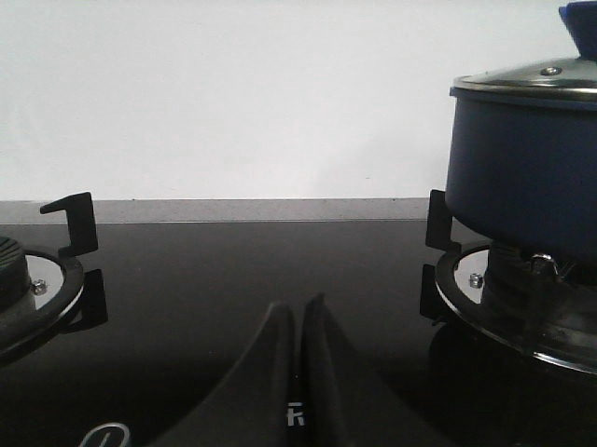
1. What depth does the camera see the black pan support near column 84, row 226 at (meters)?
0.383 m
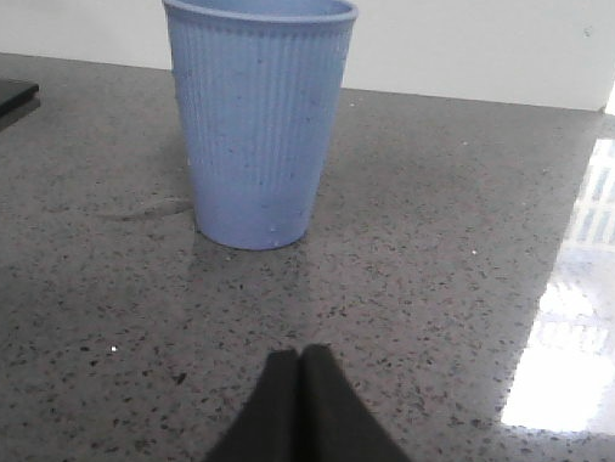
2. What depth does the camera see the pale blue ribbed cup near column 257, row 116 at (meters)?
0.239 m
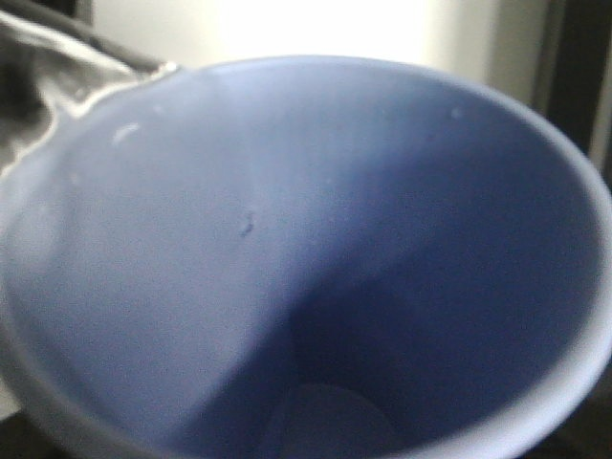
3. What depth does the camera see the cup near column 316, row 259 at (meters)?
0.134 m
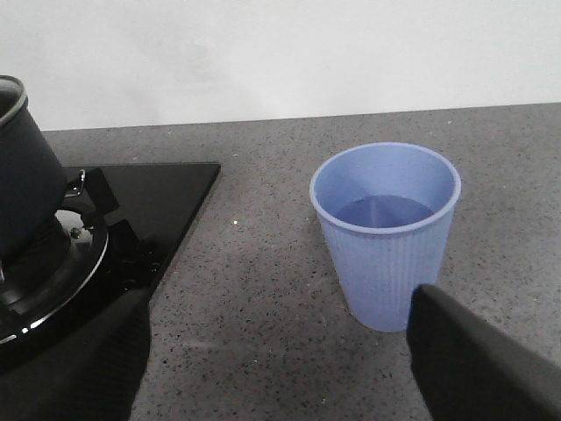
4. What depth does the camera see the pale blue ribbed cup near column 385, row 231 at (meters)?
0.213 m
